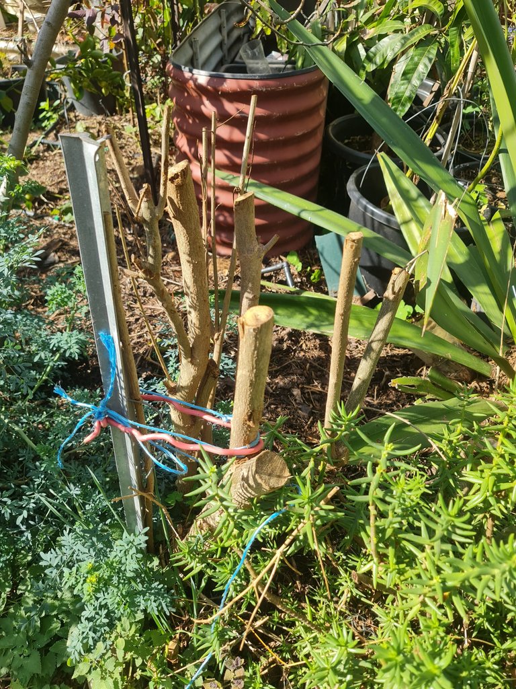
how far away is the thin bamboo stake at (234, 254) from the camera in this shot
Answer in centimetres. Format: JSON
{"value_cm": 116.9}
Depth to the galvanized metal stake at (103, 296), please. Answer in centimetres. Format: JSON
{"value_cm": 107.9}
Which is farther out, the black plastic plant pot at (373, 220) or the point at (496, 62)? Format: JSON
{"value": "black plastic plant pot at (373, 220)"}
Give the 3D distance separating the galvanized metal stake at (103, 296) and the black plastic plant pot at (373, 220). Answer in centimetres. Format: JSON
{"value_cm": 92.3}
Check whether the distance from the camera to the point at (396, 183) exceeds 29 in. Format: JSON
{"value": true}
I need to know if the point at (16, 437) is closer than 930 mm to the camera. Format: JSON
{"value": false}
